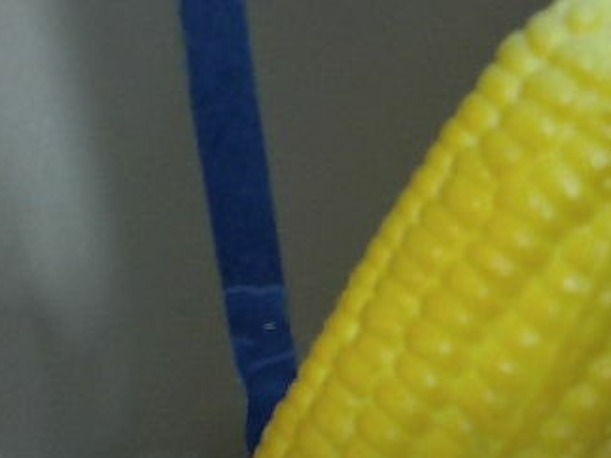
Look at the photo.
I want the depth gap: how far behind the corn at pixel 536,296 is the surface at 12,404 in cm? Tell me briefly. Answer: The surface at 12,404 is farther by 5.8 centimetres.
I want the depth gap: how far behind the surface at 415,455 is the surface at 110,29 in cm? Tell me briefly. Answer: The surface at 110,29 is farther by 2.7 centimetres.
I want the depth gap: how far behind the surface at 383,332 is the surface at 120,368 in cm? Tell me briefly. Answer: The surface at 120,368 is farther by 4.6 centimetres.
I want the depth gap: how far behind the surface at 390,82 is the surface at 195,402 in cm? Tell me briefly. Answer: The surface at 195,402 is farther by 2.1 centimetres.
What distance separates the corn at pixel 536,296 from the surface at 390,82 in cm? Tell me briefly. Answer: Just about 5.0 centimetres.
Please determine how far apart the surface at 110,29 and the surface at 415,455 are. Report lengths in cm. Tell me briefly. Answer: roughly 7.8 centimetres
how far is it the surface at 195,402 to the surface at 120,368
Report lengths in cm. Tell me briefly. Answer: About 1.5 centimetres, straight-line.
